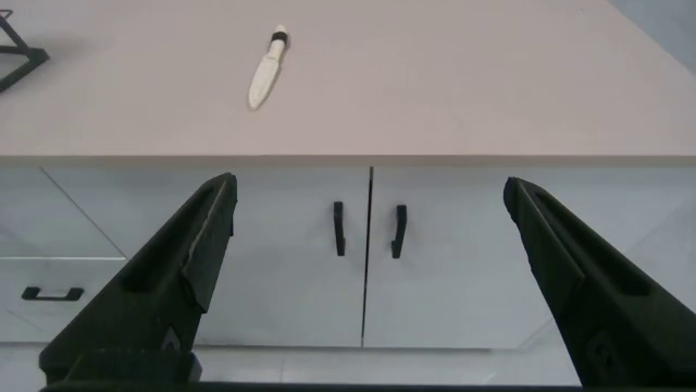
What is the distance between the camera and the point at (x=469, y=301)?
0.651 m
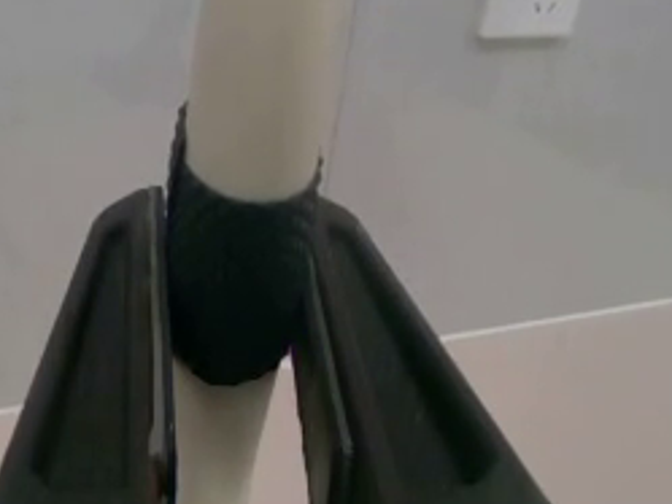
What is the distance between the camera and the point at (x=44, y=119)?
0.512 m
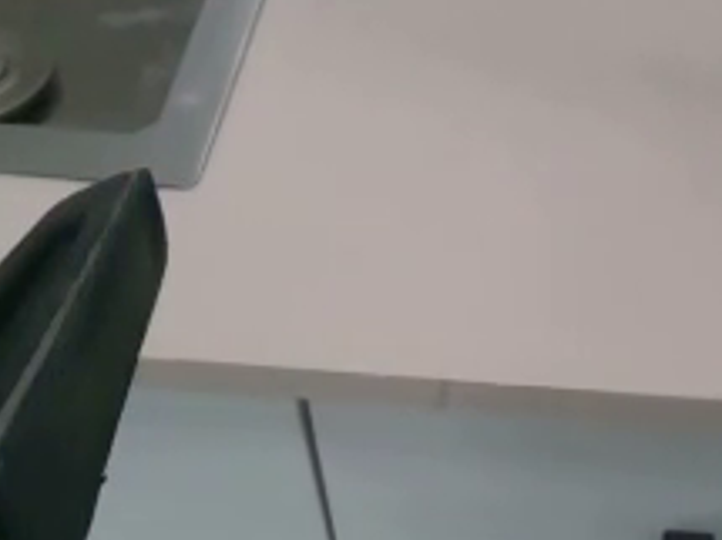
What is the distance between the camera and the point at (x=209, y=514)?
0.430 m
